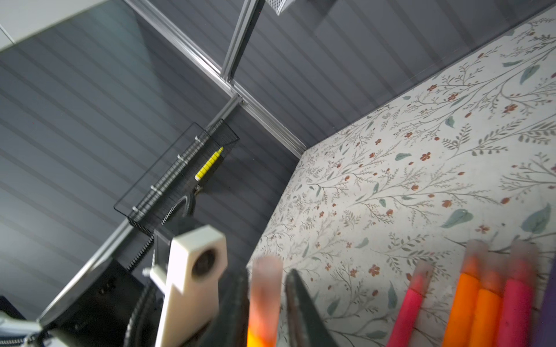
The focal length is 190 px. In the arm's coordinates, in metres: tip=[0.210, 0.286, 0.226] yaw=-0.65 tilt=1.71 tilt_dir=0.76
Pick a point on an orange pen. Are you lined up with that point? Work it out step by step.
Orange pen: at (460, 321)
Where the gripper would land if lowered vertically: (265, 280)
Gap right in the image ≈ 0.043 m
Gap up in the image ≈ 0.059 m (as if seen from straight overhead; perspective puts the point's pixel below the landing spot)
Image right, in the arm's axes = (cos(yaw), sin(yaw)) = (cos(-0.65), sin(-0.65)) = (0.796, -0.605)
Image up, in the arm's axes = (-sin(yaw), cos(yaw)) = (0.605, 0.796)
Move = gap right × image right + gap up × image up = 0.043 × (0.796, -0.605) + 0.059 × (0.605, 0.796) = (0.070, 0.021) m
Goal = tip + move = (0.210, 0.286) + (0.070, 0.021) = (0.280, 0.307) m
Distance to move = √(0.070² + 0.021²) = 0.073 m
Lined up (within 0.02 m)? 0.073 ≥ 0.02, so no
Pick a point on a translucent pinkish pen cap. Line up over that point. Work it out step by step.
Translucent pinkish pen cap: at (493, 276)
Where the gripper would land if lowered vertically: (265, 280)
Gap right in the image ≈ 0.091 m
Gap up in the image ≈ 0.069 m
Image right, in the arm's axes = (cos(yaw), sin(yaw)) = (cos(-0.65), sin(-0.65)) = (0.796, -0.605)
Image up, in the arm's axes = (-sin(yaw), cos(yaw)) = (0.605, 0.796)
Move = gap right × image right + gap up × image up = 0.091 × (0.796, -0.605) + 0.069 × (0.605, 0.796) = (0.114, 0.000) m
Goal = tip + move = (0.210, 0.286) + (0.114, 0.000) = (0.324, 0.286) m
Distance to move = √(0.114² + 0.000²) = 0.114 m
Lined up already (within 0.02 m)? 0.114 ≥ 0.02, so no
